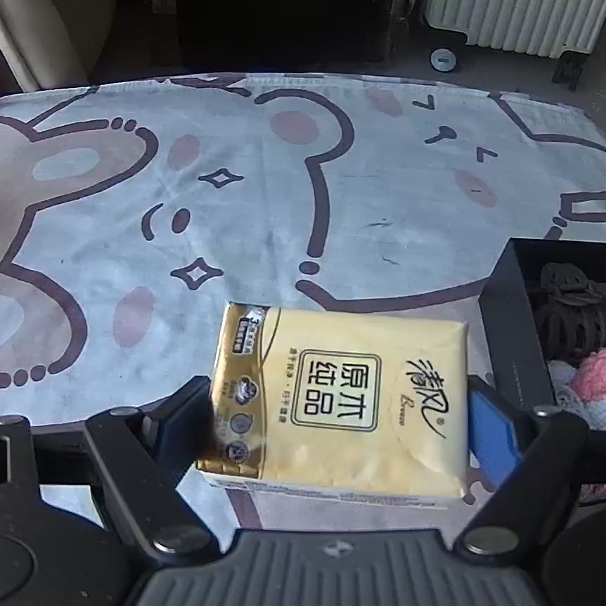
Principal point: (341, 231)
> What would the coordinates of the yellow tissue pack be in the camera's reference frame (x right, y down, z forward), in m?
(0.003, 0.035, 0.125)
